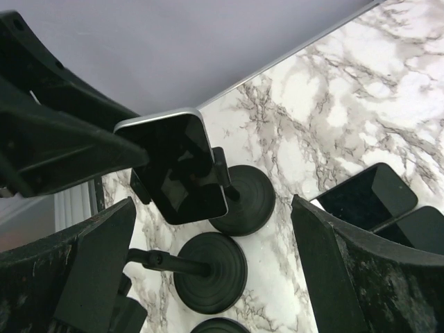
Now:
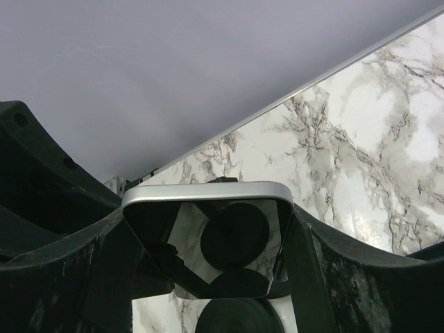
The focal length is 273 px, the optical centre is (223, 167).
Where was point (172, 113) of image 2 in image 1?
[141, 96]
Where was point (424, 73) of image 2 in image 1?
[338, 64]
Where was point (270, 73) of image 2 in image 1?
[225, 63]
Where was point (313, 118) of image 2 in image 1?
[260, 99]
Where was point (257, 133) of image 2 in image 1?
[215, 112]
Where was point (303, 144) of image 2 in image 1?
[253, 119]
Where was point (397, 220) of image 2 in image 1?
[322, 169]
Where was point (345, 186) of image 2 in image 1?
[286, 148]
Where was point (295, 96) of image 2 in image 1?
[245, 82]
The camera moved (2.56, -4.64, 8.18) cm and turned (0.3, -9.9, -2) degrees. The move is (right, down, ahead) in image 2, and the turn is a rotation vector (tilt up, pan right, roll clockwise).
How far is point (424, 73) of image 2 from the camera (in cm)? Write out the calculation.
Match in image 1: (338, 64)
Lens distortion: small
Without the rotation = (338, 64) rotated by (-0.3, 9.9, 2) degrees = (402, 61)
Shift in x = 402 - 424 = -22 px
Pixels from centre = 402 - 223 = 179 px
Depth = (focal length × move right - pixels from centre × move ahead) / shift = (273 × 2.56 - 179 × 8.18) / (-22) = (698.88 - 1464.22) / (-22) = -765.34 / (-22) = 34.8 cm
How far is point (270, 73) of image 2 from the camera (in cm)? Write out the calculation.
Match in image 1: (225, 63)
Lens distortion: small
Without the rotation = (225, 63) rotated by (-0.3, 9.9, 2) degrees = (276, 64)
Shift in y = 64 - 73 = -9 px, too small to triangulate
Depth by eye ≈ 44.0 cm
